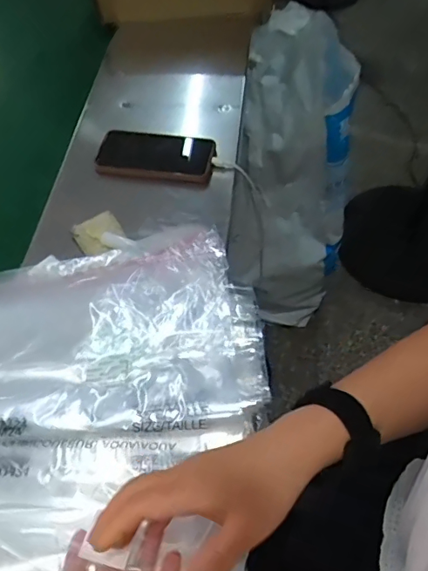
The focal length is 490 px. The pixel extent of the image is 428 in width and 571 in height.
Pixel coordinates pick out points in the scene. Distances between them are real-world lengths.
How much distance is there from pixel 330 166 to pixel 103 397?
682mm

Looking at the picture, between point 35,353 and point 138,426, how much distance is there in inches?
4.95

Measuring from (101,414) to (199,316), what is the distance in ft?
0.42

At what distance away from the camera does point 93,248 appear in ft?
1.91

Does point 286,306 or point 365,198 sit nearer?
point 286,306

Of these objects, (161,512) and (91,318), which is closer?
(161,512)

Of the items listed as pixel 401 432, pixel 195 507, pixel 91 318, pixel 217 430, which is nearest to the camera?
pixel 195 507

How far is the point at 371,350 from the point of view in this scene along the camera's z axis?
1.24 meters

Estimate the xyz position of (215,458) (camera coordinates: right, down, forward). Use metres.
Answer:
(0.001, 0.118, 0.333)

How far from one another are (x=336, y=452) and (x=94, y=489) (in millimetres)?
214

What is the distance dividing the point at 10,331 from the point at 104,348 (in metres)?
0.10

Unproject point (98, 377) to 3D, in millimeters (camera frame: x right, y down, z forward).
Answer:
(-106, 84, 453)

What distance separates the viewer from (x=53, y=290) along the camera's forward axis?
52.8 centimetres

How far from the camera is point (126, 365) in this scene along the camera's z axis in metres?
0.46

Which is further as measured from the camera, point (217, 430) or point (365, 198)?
point (365, 198)

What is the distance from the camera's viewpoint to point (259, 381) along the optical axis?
46.6cm

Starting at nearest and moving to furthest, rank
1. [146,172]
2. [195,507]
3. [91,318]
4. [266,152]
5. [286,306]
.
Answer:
[195,507]
[91,318]
[146,172]
[266,152]
[286,306]

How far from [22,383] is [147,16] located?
3.452ft

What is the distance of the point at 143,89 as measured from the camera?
2.604 ft

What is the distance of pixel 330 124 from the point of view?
861 mm

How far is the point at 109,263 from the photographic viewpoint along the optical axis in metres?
0.55

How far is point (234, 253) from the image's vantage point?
1114mm

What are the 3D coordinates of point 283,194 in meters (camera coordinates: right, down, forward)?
(0.147, -0.191, 1.035)
